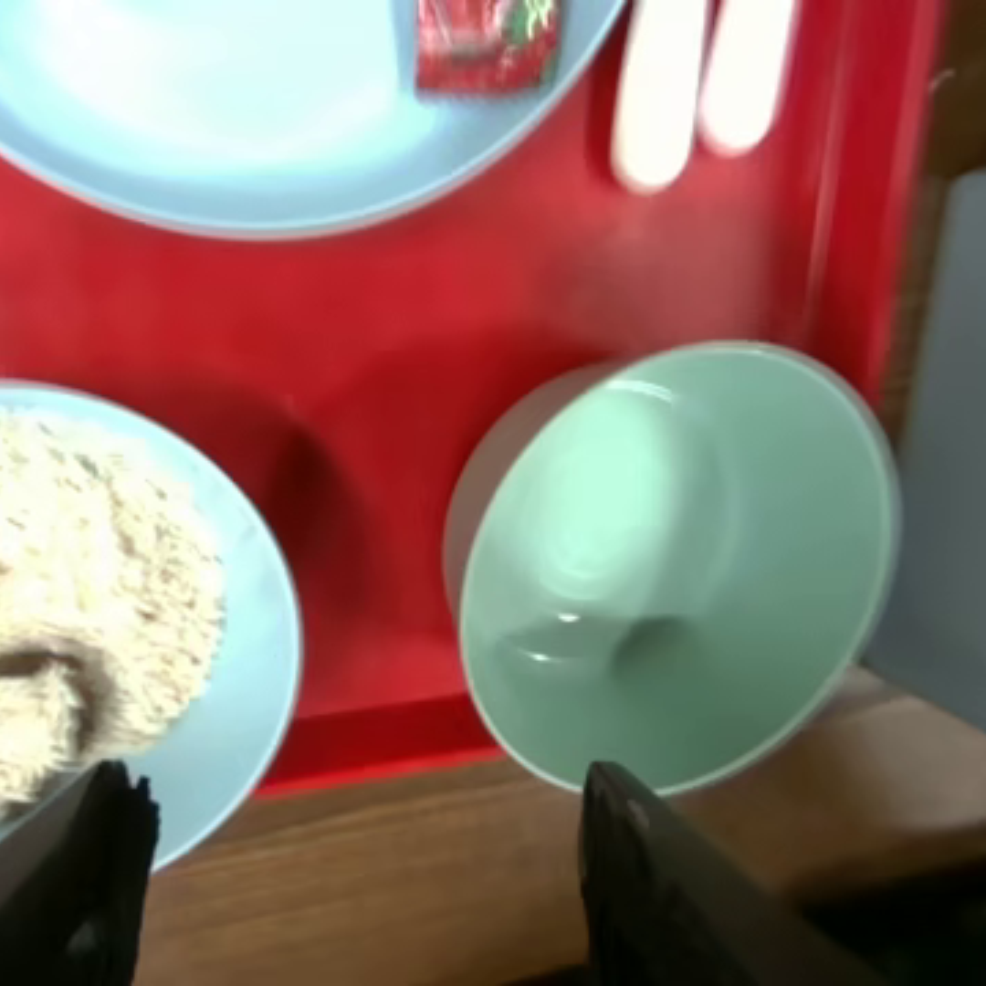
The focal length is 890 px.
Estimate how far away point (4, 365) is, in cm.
20.5
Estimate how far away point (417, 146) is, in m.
0.205
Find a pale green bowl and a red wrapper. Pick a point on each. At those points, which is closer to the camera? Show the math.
Pale green bowl: at (672, 538), depth ≈ 26.3 cm
Red wrapper: at (488, 39), depth ≈ 19.9 cm
Compare the depths: 19.9 < 26.3
Answer: red wrapper
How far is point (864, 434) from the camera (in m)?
0.214
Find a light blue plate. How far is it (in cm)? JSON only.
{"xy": [228, 119], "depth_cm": 19.9}
